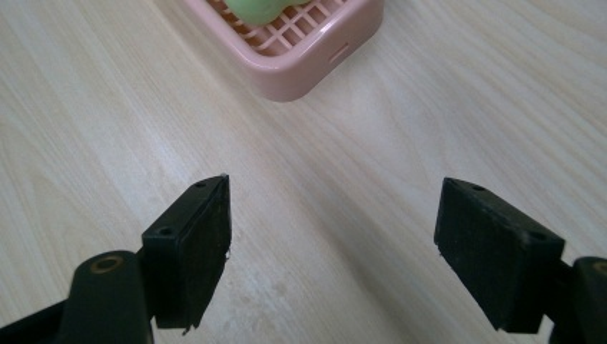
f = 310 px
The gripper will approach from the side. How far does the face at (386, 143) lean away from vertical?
Around 90°

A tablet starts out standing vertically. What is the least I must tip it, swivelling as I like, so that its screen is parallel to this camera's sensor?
Around 81°

